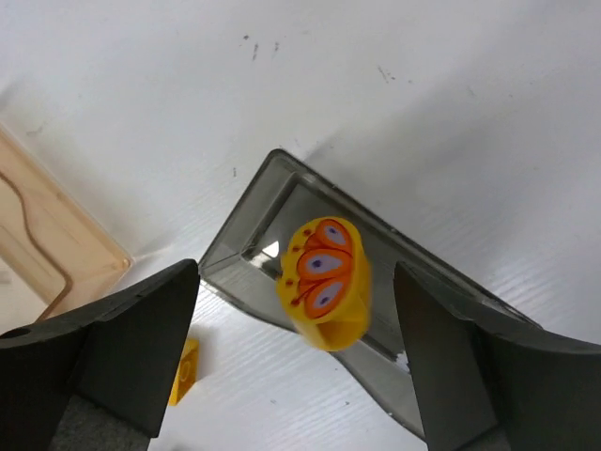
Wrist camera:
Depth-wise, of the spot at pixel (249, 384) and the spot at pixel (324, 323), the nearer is the spot at pixel (324, 323).
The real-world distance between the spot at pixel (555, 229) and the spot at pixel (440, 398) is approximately 19 centimetres.
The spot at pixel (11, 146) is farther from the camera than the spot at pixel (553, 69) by 4 centimetres.
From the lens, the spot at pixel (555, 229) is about 23 centimetres away.
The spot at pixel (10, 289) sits 27 centimetres from the camera.
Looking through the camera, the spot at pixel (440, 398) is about 10 centimetres away.
